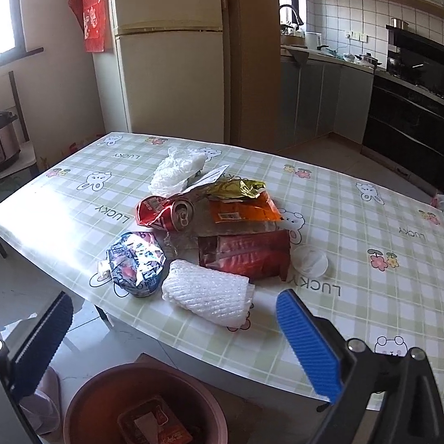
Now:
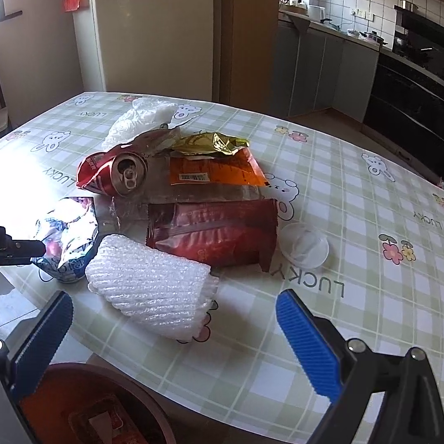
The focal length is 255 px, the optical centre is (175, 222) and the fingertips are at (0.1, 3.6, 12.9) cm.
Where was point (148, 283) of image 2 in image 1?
[211, 290]
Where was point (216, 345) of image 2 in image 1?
[255, 331]
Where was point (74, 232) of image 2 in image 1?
[143, 258]
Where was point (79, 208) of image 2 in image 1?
[143, 240]
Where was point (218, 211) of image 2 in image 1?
[250, 240]
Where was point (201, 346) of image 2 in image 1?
[246, 332]
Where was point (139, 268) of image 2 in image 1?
[203, 281]
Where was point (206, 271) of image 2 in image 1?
[247, 281]
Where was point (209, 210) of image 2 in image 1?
[244, 240]
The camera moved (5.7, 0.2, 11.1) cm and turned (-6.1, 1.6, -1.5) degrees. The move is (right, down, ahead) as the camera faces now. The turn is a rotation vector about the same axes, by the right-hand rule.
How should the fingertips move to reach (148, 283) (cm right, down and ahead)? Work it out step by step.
In image 1: (211, 290)
Lens distortion: small
With the camera's turn undone = (211, 290) rotated by (6.1, -1.6, 1.5) degrees = (202, 262)
Disparity in x = 202 - 148 = 54 px
Pixels from centre = 202 - 175 = 27 px
Depth = (focal length · move right - pixels from centre · move ahead) / disparity = (255 · 5.7 - 27 · 11.1) / 54 = (1453.5 - 299.7) / 54 = 1153.8 / 54 = 21.4 cm
Right of the camera = (x - centre x) · depth / focal length = (148 - 175) · 21.4 / 255 = -2.3 cm
Down from the camera = (y - centre y) · depth / focal length = (283 - 222) · 21.4 / 255 = 5.1 cm
From the fingertips = (right, down, depth) - fingertips = (-2.3, 5.1, 21.4) - (0.1, 3.6, 12.9) = (-2.4, 1.5, 8.5) cm
Between the fingers? no
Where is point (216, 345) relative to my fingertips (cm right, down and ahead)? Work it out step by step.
In image 1: (255, 331)
Lens distortion: too large to triangulate
Depth ≈ 21.0 cm
Right of the camera ≈ 3.7 cm
Down from the camera ≈ 11.2 cm
From the fingertips = (right, down, depth) - fingertips = (3.7, 11.2, 21.0) - (0.1, 3.6, 12.9) = (3.6, 7.6, 8.1) cm
Between the fingers? no
